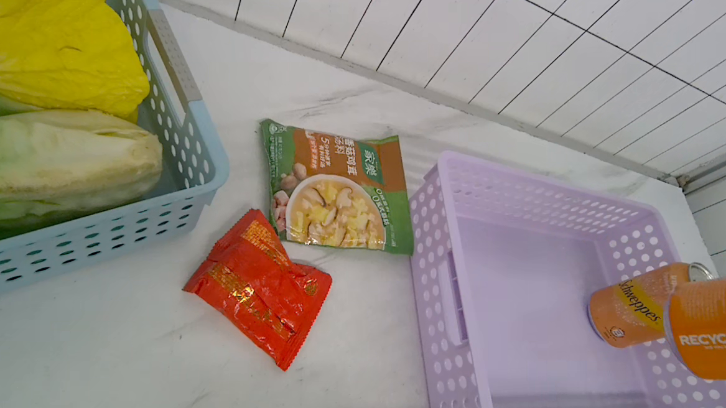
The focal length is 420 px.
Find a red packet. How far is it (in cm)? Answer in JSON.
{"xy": [260, 289], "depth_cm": 32.3}
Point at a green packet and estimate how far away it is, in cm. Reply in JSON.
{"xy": [338, 193], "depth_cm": 40.6}
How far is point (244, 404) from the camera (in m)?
0.306
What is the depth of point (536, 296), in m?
0.477
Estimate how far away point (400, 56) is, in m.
0.528
